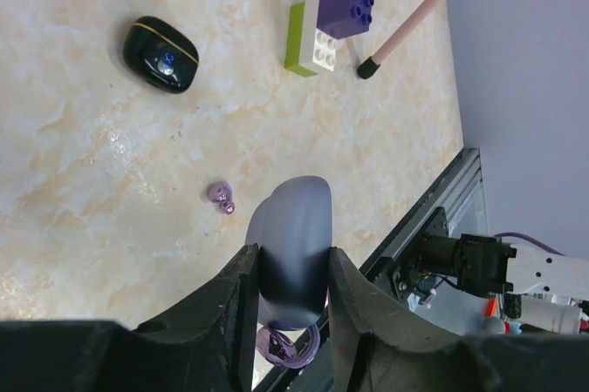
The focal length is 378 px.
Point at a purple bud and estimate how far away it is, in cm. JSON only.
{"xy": [220, 195], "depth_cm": 32.6}
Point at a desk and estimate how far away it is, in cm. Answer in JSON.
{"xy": [47, 174], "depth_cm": 24.1}
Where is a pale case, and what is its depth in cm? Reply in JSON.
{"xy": [295, 235], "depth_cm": 13.6}
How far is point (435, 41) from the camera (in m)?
0.619
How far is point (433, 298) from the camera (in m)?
0.697
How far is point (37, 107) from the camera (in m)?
0.234
